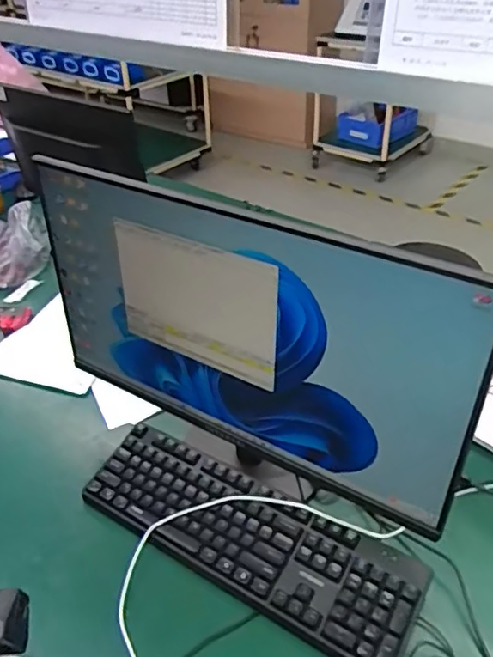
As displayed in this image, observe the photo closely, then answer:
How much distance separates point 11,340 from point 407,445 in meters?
0.81

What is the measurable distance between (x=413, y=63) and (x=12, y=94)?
1.18 m

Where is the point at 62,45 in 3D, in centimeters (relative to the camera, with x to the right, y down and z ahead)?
(-22.1, -34.0, 66.9)

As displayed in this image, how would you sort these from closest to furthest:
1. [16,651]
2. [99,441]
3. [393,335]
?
[16,651], [393,335], [99,441]

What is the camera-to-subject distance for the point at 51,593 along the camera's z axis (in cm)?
71.5

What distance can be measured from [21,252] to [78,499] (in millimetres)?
673

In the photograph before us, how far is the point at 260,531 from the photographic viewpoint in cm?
72.1

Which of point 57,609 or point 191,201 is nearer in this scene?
point 191,201

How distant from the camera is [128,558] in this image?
73.0 centimetres

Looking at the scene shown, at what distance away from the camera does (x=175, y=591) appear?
2.307ft

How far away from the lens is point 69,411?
0.96 meters

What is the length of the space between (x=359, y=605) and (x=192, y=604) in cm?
19.4

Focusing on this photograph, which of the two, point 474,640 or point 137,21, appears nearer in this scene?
point 137,21

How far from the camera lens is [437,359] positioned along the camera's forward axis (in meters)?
0.51

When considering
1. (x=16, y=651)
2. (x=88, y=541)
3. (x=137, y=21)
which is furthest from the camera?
(x=88, y=541)

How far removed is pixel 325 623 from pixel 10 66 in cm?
229.4

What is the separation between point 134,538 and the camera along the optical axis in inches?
29.22

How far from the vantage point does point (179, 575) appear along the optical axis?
715 mm

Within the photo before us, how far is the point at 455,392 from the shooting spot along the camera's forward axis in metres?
0.52

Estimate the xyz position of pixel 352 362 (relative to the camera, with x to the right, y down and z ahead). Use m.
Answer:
(0.104, 0.034, 0.572)

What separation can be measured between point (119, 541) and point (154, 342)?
26.1cm

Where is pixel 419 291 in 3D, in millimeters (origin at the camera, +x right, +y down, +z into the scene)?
(144, -31, 482)

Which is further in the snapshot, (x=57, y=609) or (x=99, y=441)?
(x=99, y=441)
